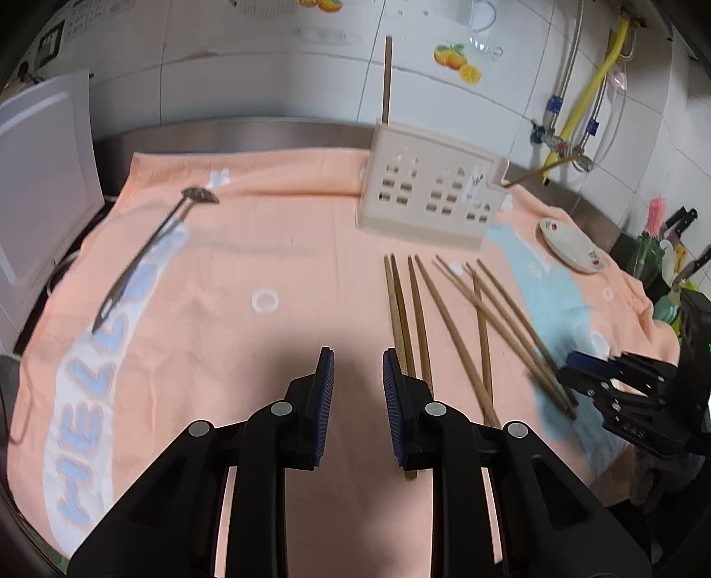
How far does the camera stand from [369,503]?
0.135m

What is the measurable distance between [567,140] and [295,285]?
653mm

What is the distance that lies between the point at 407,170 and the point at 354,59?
215mm

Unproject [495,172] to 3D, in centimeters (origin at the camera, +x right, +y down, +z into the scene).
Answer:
(20.2, -16.9, 34.3)

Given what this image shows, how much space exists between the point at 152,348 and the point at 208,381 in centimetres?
6.2

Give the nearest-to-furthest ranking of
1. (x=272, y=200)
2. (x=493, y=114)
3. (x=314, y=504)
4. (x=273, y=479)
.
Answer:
(x=273, y=479) < (x=314, y=504) < (x=272, y=200) < (x=493, y=114)

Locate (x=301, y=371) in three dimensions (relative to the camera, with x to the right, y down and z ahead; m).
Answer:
(-0.044, 0.064, 0.198)

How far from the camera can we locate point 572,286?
0.385 metres

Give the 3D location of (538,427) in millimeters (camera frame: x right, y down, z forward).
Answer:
(168, 130, 190)

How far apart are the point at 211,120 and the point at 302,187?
0.607 feet

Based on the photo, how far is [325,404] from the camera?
0.091m

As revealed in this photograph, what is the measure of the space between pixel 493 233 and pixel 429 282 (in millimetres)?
241

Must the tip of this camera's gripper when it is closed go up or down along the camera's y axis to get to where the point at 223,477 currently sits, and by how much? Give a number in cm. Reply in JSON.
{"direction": "down", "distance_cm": 2.0}

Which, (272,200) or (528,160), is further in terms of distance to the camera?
(528,160)

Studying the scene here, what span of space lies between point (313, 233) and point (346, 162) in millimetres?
142

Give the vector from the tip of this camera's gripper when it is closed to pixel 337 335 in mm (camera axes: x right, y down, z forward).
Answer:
(-18, 6, 100)

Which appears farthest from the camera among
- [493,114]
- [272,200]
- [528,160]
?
[528,160]

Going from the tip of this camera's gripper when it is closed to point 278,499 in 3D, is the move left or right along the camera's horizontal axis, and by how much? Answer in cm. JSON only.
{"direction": "left", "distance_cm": 1.8}

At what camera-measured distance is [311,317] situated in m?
0.238

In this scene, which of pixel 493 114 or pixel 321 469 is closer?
pixel 321 469

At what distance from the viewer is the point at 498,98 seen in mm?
372

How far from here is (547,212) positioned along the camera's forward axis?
0.514m

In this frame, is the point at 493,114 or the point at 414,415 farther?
the point at 493,114

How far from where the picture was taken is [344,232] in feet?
1.129

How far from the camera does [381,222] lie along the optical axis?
1.148 ft

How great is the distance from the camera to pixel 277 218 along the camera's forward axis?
1.108ft

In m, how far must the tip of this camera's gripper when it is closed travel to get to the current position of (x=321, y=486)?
0.095
